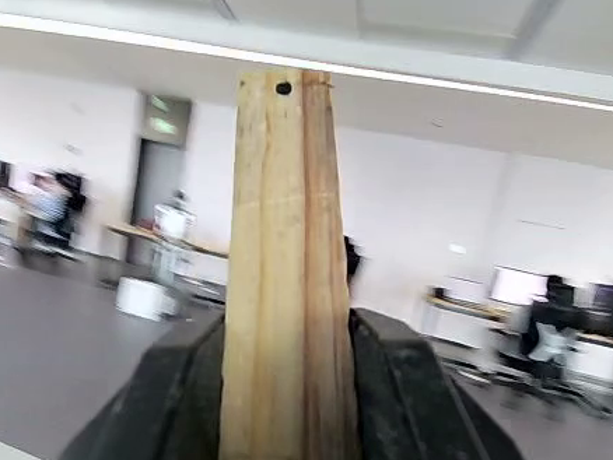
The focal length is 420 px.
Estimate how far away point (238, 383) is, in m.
0.08
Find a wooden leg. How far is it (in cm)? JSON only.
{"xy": [287, 255], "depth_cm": 9.3}
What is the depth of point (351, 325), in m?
0.09
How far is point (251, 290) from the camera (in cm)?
9.1
